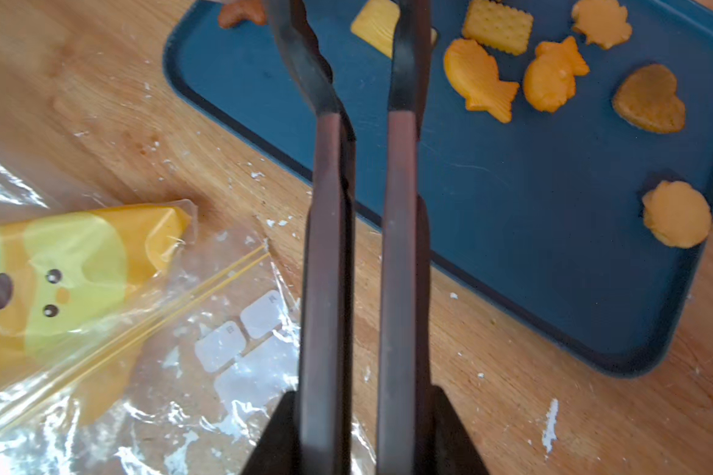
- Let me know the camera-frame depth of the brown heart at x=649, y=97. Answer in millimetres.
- 292 millimetres
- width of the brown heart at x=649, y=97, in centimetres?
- 4.7 centimetres
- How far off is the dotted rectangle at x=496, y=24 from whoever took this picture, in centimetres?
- 30.3 centimetres
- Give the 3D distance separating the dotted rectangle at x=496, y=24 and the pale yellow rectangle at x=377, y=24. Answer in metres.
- 0.089 metres
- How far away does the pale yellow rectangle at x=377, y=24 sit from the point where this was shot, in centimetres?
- 29.9 centimetres
